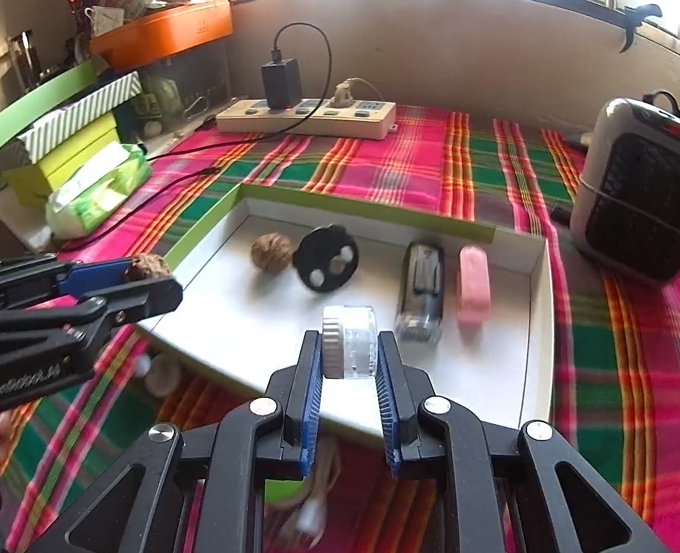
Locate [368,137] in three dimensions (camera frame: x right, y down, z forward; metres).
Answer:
(0.034, -0.164, 0.373)

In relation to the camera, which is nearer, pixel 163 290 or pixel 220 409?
pixel 163 290

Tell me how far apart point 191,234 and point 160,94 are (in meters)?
0.392

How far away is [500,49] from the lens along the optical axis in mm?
363

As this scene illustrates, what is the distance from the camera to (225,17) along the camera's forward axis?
428 millimetres

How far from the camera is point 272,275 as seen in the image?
23.3 centimetres

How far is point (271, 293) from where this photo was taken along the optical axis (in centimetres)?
22.3

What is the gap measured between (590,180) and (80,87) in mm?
660

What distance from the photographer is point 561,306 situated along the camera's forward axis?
19.4cm

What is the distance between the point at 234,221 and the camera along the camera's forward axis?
266 millimetres

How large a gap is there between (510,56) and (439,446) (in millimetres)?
511

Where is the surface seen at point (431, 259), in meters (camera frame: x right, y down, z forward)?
(0.056, -0.010, 0.203)

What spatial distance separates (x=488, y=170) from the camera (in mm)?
318

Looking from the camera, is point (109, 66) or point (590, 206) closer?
point (590, 206)

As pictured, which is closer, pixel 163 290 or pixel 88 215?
pixel 163 290

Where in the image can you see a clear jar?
[351, 341]

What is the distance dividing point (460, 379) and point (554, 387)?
5.9 cm

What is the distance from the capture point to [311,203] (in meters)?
0.247
